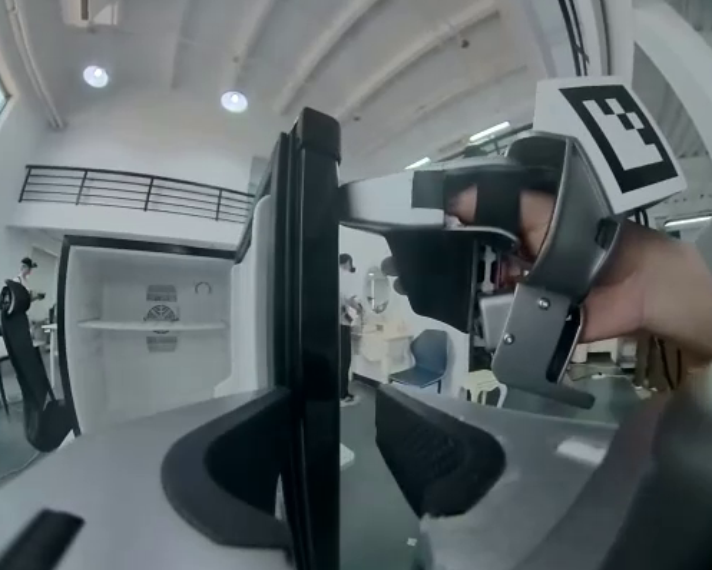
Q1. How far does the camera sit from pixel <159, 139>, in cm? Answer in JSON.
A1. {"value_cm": 305}

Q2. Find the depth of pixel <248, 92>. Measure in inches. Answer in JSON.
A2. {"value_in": 148}

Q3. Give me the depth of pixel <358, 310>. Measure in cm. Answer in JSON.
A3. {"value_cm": 287}

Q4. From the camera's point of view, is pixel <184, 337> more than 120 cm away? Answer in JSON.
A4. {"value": false}

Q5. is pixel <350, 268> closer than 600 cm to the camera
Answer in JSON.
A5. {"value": true}

